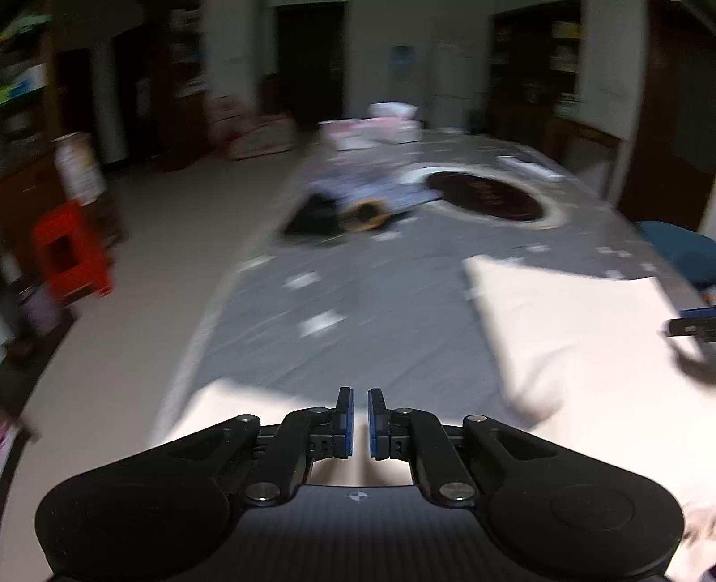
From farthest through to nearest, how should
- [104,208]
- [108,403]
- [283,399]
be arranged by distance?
[104,208], [108,403], [283,399]

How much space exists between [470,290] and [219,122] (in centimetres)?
418.5

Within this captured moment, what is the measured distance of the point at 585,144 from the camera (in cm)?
213.7

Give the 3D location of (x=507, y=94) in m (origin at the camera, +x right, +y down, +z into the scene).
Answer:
(1.917, -2.871, 3.321)

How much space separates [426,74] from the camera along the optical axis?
147.24 inches

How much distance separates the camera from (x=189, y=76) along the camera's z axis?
2.695 metres

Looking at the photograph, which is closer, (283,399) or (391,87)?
(283,399)

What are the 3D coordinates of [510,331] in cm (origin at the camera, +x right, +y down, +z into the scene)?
(12.5, 1.4, 25.5)

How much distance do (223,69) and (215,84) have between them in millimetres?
215

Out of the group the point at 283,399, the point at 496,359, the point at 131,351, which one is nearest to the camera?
the point at 283,399

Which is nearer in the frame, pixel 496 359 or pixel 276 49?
pixel 496 359

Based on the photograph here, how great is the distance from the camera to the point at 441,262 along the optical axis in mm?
347

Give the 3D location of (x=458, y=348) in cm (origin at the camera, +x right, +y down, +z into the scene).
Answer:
(7.8, 2.7, 25.4)

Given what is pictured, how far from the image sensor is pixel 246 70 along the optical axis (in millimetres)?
3003

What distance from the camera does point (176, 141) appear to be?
9.486ft

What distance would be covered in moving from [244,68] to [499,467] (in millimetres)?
4384

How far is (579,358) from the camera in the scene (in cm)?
23.5

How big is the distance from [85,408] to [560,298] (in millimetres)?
1409

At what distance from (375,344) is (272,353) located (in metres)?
0.079

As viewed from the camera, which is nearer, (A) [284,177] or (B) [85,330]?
(B) [85,330]

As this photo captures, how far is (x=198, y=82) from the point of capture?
2837 mm

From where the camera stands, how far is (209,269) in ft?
5.011

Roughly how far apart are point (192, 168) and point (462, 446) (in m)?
3.737
